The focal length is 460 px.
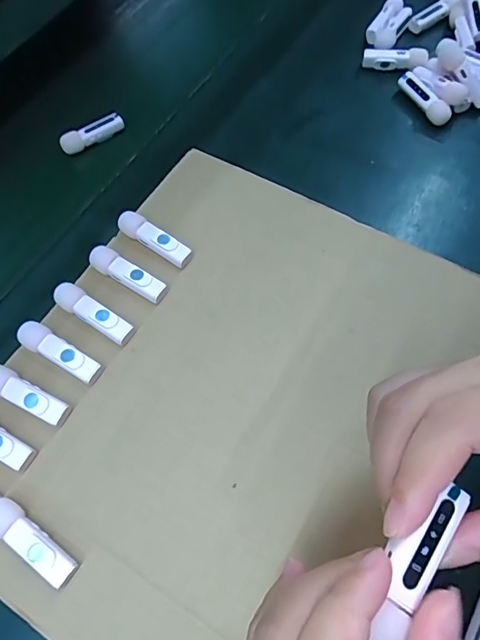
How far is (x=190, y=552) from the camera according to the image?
0.277m

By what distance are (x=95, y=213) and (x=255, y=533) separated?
30.7 cm

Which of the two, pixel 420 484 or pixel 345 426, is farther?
pixel 345 426

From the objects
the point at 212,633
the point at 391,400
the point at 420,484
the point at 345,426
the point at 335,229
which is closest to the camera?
the point at 420,484

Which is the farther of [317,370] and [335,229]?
[335,229]

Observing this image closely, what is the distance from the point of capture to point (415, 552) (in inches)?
6.24

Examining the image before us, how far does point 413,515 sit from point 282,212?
0.270 metres

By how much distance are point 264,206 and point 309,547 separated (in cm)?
25.4

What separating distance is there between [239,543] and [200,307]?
0.161m

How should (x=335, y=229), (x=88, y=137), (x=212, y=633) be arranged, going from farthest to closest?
(x=88, y=137), (x=335, y=229), (x=212, y=633)

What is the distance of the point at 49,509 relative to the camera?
0.954 ft

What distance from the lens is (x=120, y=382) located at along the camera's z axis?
326 millimetres

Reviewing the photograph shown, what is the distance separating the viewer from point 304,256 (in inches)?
14.07

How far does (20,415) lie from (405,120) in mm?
425

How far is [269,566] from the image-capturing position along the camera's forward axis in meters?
0.273

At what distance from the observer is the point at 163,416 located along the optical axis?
315 mm

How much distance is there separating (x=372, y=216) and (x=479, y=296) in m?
0.115

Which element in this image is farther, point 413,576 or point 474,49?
point 474,49

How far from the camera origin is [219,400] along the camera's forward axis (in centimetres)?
31.8

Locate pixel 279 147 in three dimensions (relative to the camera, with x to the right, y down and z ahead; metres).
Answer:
(0.038, -0.164, 0.435)

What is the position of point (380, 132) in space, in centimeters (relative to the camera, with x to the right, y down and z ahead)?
(13.5, -18.0, 44.0)

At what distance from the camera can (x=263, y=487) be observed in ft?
0.971

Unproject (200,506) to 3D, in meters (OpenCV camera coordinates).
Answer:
(-0.025, 0.117, 0.288)
